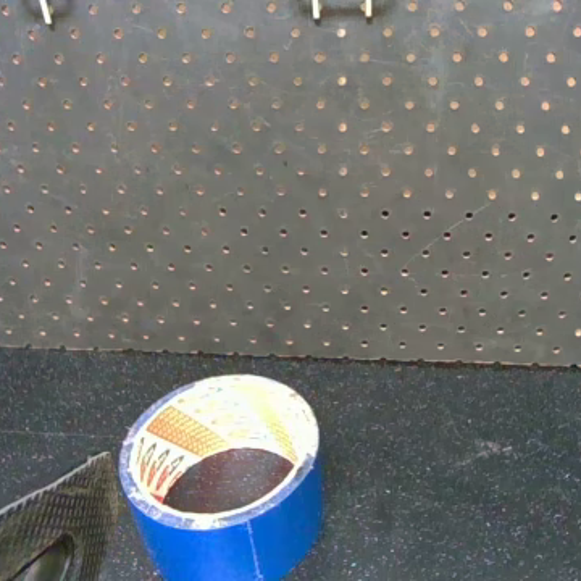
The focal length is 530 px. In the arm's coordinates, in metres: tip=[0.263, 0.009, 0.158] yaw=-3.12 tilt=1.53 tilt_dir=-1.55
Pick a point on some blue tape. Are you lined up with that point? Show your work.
Blue tape: at (246, 549)
Where the gripper would land if lowered straight down: below the picture
Offset right in the picture ≈ -0.052 m
Offset up in the picture ≈ 0.062 m
Picture right, in the arm's axes = (cos(yaw), sin(yaw)) = (cos(-3.12), sin(-3.12)) = (-1.000, -0.022)
Picture up, in the arm's axes = (-sin(yaw), cos(yaw)) = (0.022, -1.000)
Move = offset right × picture right + offset up × picture up = -0.052 × (-1.000, -0.022) + 0.062 × (0.022, -1.000) = (0.053, -0.061) m
Goal = tip + move = (0.263, 0.009) + (0.053, -0.061) = (0.316, -0.052) m
Distance to move = √(0.053² + (-0.061)²) = 0.081 m
Lined up (within 0.02 m)? 0.081 ≥ 0.02, so no
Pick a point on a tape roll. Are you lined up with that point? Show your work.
Tape roll: at (220, 467)
Where the gripper would land if lowered straight down: below the picture
Offset right in the picture ≈ -0.083 m
Offset up in the picture ≈ 0.130 m
Picture right, in the arm's axes = (cos(yaw), sin(yaw)) = (cos(-3.12), sin(-3.12)) = (-1.000, -0.022)
Picture up, in the arm's axes = (-sin(yaw), cos(yaw)) = (0.022, -1.000)
Move = offset right × picture right + offset up × picture up = -0.083 × (-1.000, -0.022) + 0.130 × (0.022, -1.000) = (0.086, -0.128) m
Goal = tip + move = (0.263, 0.009) + (0.086, -0.128) = (0.349, -0.119) m
Distance to move = √(0.086² + (-0.128)²) = 0.154 m
Lined up (within 0.02 m)? 0.154 ≥ 0.02, so no
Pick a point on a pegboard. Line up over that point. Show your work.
Pegboard: at (547, 183)
Where the gripper would land if lowered straight down: below the picture
Offset right in the picture ≈ 0.102 m
Offset up in the picture ≈ 0.238 m
Picture right, in the arm's axes = (cos(yaw), sin(yaw)) = (cos(-3.12), sin(-3.12)) = (-1.000, -0.022)
Picture up, in the arm's axes = (-sin(yaw), cos(yaw)) = (0.022, -1.000)
Move = offset right × picture right + offset up × picture up = 0.102 × (-1.000, -0.022) + 0.238 × (0.022, -1.000) = (-0.097, -0.240) m
Goal = tip + move = (0.263, 0.009) + (-0.097, -0.240) = (0.166, -0.231) m
Distance to move = √((-0.097)² + (-0.240)²) = 0.259 m
Lined up before the move (within 0.02 m)? 0.259 ≥ 0.02, so no
